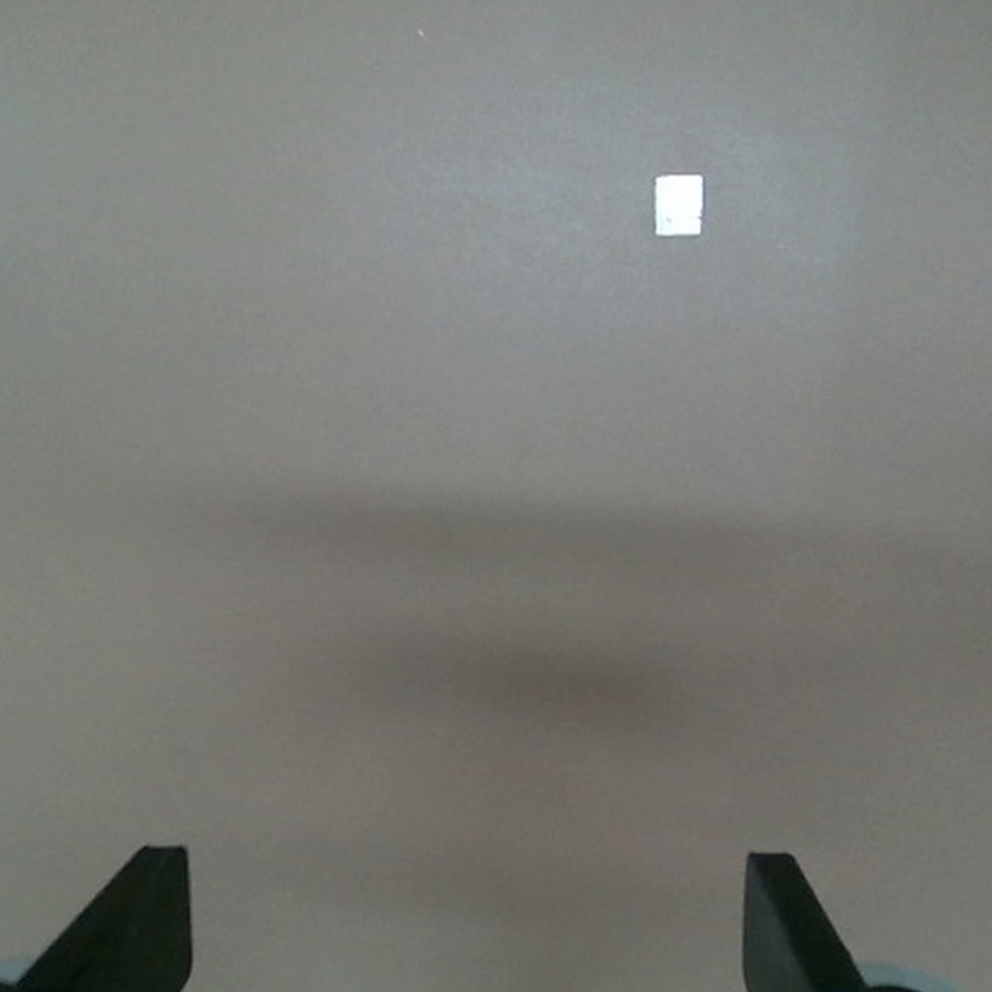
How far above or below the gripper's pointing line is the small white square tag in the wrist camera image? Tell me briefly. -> Nudge it 19.6 centimetres up.
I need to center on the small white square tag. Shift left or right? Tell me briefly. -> Right!
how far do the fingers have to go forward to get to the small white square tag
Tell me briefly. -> The small white square tag: 35.4 centimetres.
